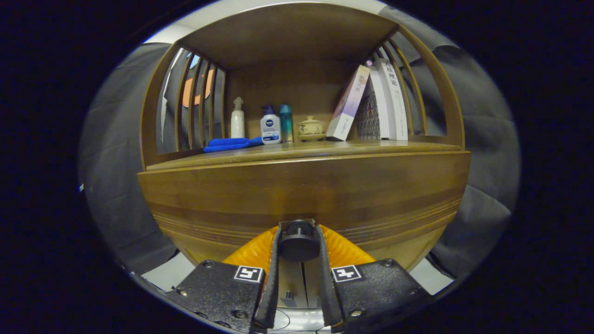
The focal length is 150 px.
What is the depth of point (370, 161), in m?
0.123
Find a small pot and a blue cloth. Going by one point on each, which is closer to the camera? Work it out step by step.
Small pot: at (310, 126), depth ≈ 40.1 cm
Blue cloth: at (225, 144), depth ≈ 35.5 cm
Compare the depths: 35.5 < 40.1
Closer: blue cloth
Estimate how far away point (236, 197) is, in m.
0.135
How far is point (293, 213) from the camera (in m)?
0.139
